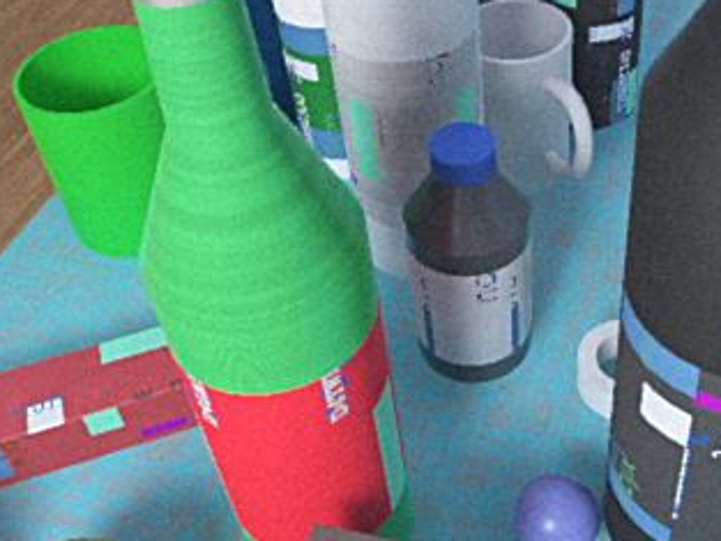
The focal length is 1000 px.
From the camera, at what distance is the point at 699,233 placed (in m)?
0.278

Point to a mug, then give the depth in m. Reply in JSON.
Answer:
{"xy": [97, 143], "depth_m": 0.548}

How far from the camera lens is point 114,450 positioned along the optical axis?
513mm

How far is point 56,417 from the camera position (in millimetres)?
491

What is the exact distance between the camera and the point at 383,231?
550mm

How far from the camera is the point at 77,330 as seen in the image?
0.576 metres

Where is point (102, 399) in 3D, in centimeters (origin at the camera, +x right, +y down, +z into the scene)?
(-12.2, 6.1, 49.5)

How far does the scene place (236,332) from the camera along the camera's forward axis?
315 millimetres

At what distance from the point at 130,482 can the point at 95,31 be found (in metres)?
0.262

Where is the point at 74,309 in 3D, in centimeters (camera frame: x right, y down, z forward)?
(-16.1, 2.2, 58.7)

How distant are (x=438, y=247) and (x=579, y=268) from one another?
0.141 meters

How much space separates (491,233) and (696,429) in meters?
0.142

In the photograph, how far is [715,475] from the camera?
0.350 m

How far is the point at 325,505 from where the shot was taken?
15.38 inches

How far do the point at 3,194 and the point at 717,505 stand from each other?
6.551 ft
